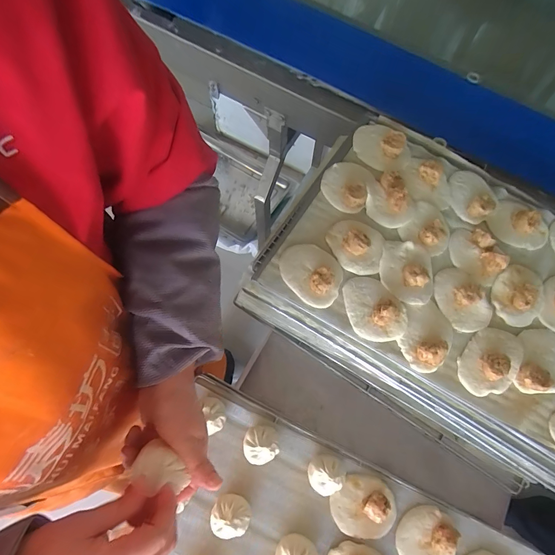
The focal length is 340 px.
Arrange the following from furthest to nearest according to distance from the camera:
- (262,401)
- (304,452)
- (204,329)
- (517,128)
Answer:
(517,128), (262,401), (304,452), (204,329)

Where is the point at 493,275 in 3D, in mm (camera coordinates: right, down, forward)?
(348, -2, 518)

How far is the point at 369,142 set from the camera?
24.64 inches

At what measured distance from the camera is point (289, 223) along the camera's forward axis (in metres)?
0.579

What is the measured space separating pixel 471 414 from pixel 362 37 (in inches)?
33.22

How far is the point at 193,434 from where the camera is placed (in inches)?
12.90

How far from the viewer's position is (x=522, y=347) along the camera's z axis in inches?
19.02

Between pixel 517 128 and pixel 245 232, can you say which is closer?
pixel 517 128

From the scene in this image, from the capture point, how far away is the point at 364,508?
1.485 ft

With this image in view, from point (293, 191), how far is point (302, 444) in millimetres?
1345

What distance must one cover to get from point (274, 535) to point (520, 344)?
0.465 metres

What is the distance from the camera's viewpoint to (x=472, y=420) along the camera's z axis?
1.556 ft

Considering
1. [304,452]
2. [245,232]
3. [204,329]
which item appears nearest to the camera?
[204,329]

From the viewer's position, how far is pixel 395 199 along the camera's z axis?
55.5 centimetres

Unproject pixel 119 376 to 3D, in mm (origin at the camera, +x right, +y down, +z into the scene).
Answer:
(-150, 95, 327)

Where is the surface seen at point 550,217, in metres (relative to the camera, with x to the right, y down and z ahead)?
(0.473, -0.103, 0.560)

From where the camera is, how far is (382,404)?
1.917 feet

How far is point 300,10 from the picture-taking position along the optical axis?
884mm

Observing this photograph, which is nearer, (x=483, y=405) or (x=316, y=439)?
(x=483, y=405)

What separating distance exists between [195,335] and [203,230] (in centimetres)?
11.0

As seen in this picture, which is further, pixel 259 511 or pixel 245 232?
pixel 245 232

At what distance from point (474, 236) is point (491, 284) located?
0.084m

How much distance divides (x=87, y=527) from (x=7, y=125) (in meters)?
0.287
